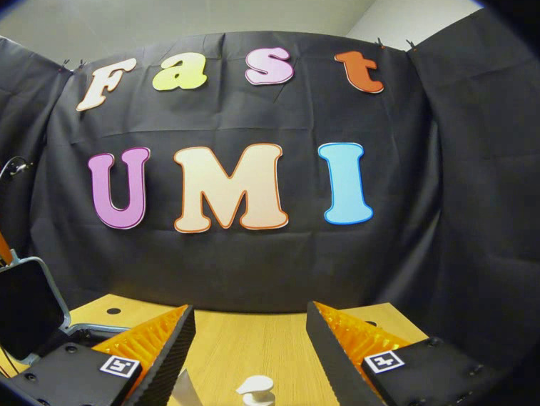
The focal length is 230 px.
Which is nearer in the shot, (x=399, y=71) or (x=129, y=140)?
(x=129, y=140)

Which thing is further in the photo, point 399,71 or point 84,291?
point 399,71

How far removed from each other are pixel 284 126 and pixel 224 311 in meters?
0.774

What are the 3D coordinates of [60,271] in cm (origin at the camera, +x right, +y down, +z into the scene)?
(-91.6, 34.3, 63.8)

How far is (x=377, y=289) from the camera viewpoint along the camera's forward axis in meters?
0.729

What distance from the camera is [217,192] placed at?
71.8 cm

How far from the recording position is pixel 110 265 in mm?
670

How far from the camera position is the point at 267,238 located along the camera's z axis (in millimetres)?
709

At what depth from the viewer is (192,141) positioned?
72.5 centimetres

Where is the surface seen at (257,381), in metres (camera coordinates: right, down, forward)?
(-0.015, 0.457, 0.365)

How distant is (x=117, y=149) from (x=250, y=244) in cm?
62.4

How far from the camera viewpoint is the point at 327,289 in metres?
0.715

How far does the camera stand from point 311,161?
0.750 metres

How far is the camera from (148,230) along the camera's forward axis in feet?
2.249

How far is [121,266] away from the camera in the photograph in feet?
2.217

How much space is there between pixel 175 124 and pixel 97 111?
0.411m

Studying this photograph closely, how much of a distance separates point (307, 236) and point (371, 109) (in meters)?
0.612

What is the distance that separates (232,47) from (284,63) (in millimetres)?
255

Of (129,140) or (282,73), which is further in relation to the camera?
(282,73)

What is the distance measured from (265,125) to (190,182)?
0.343 m

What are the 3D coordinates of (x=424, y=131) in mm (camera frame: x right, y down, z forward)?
(670, -345, 766)
